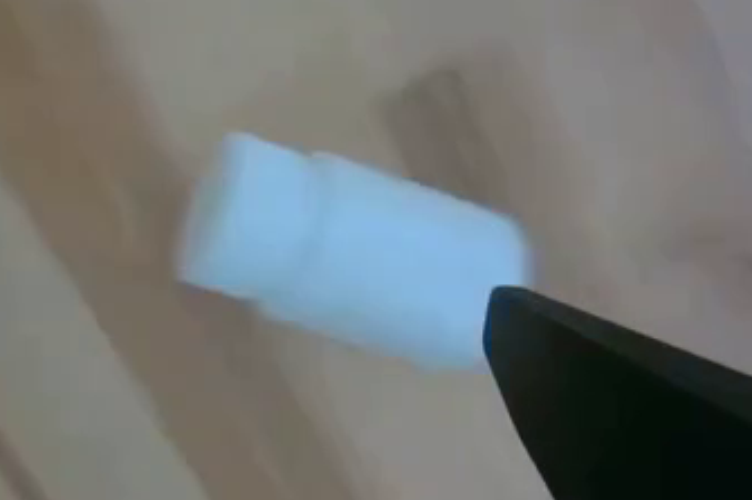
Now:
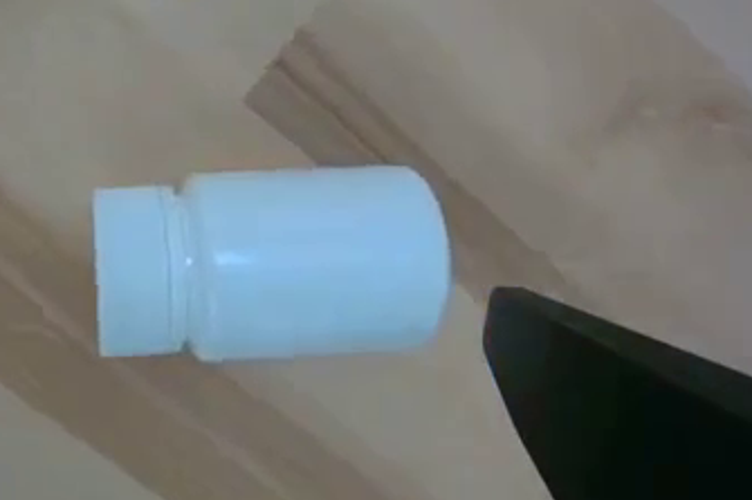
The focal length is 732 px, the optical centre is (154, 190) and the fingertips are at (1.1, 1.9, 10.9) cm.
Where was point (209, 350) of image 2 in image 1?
[284, 309]
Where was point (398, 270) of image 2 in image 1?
[462, 301]
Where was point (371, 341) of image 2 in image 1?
[421, 354]
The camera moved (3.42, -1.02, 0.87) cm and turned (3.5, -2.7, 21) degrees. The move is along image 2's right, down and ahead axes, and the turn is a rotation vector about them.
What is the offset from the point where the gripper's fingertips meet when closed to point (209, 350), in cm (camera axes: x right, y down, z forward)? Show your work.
Same point in image 1: (284, 309)
Lens distortion: small
With the camera's turn undone = (284, 309) rotated by (-3.5, 2.7, -21) degrees = (364, 294)
Parallax in x = 364 - 209 = 155 px
Pixels from centre = 364 - 154 = 210 px
Depth = (focal length · move right - pixels from centre · move ahead) / parallax = (732 · 3.42 - 210 · 0.87) / 155 = (2503.44 - 182.7) / 155 = 2320.74 / 155 = 15.0 cm
Right of the camera = (x - centre x) · depth / focal length = (209 - 154) · 15.0 / 732 = 1.1 cm
Down from the camera = (y - centre y) · depth / focal length = (350 - 190) · 15.0 / 732 = 3.3 cm
Offset = (right, down, depth) - fingertips = (1.1, 3.3, 15.0) - (1.1, 1.9, 10.9) = (0.0, 1.4, 4.1) cm
Between the fingers? no
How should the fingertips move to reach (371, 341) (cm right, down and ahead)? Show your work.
Same point in image 1: (421, 354)
Lens distortion: small
With the camera's turn undone = (421, 354) rotated by (-3.5, 2.7, -21) degrees = (514, 287)
Parallax in x = 514 - 371 = 143 px
Pixels from centre = 514 - 154 = 360 px
Depth = (focal length · move right - pixels from centre · move ahead) / parallax = (732 · 3.42 - 360 · 0.87) / 143 = (2503.44 - 313.2) / 143 = 2190.24 / 143 = 15.3 cm
Right of the camera = (x - centre x) · depth / focal length = (371 - 154) · 15.3 / 732 = 4.5 cm
Down from the camera = (y - centre y) · depth / focal length = (341 - 190) · 15.3 / 732 = 3.2 cm
Offset = (right, down, depth) - fingertips = (4.5, 3.2, 15.3) - (1.1, 1.9, 10.9) = (3.4, 1.3, 4.4) cm
Between the fingers? no
